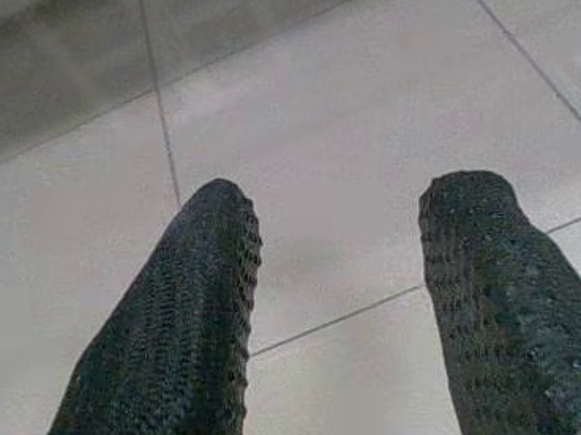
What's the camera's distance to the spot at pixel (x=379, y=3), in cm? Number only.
102
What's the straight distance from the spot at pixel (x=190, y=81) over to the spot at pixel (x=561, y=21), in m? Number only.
0.59
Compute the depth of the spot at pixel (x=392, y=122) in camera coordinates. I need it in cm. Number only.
89
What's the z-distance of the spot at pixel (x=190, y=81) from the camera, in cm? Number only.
108
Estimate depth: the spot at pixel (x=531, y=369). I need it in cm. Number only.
6
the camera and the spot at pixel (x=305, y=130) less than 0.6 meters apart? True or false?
false
